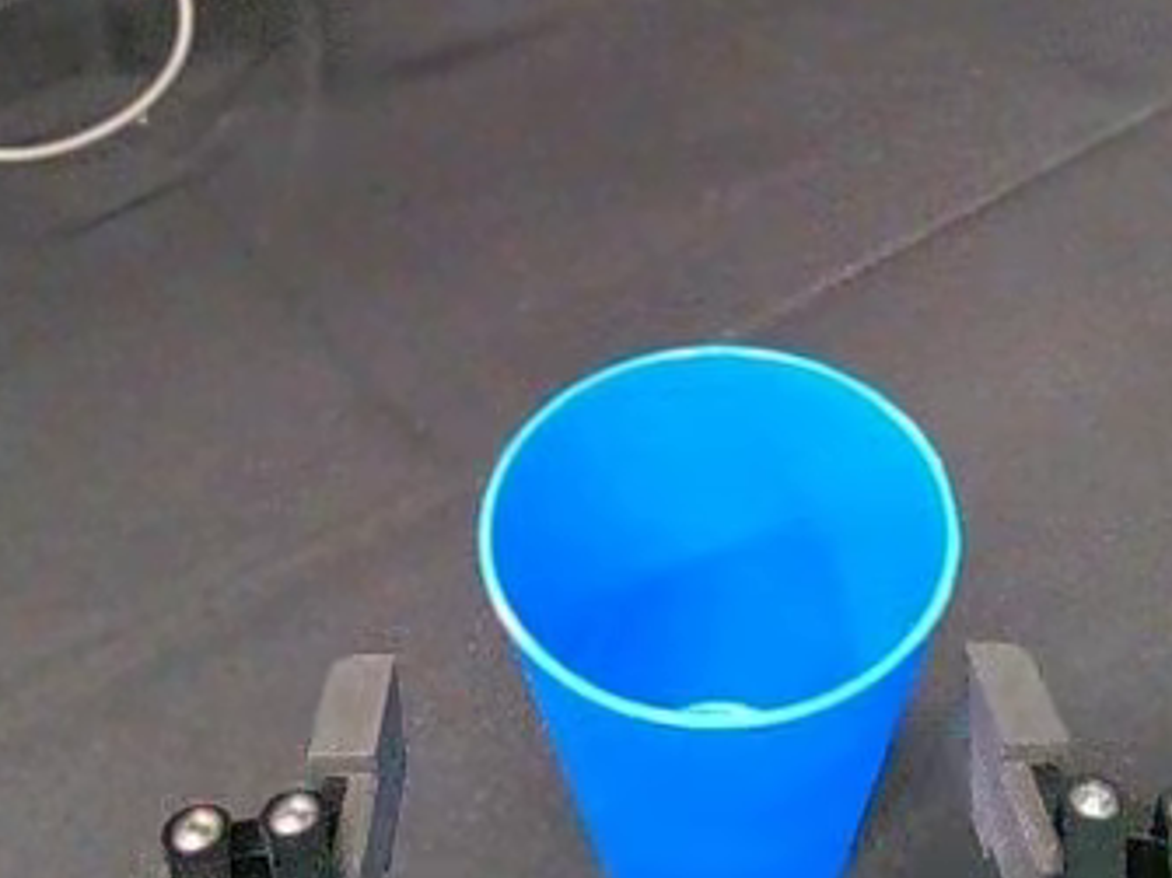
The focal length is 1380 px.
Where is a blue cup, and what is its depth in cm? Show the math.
Pixel: (722, 522)
Edges: (599, 852), (789, 359)
Apparent span = √((789 - 599)² + (852 - 359)²) = 528 px
Real span ≈ 8.1 cm
Distance = focal length × real span / apparent span = 1380 × 8.1 / 528 = 21.2 cm
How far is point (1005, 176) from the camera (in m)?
0.368
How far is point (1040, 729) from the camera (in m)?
0.161
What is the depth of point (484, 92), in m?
0.417
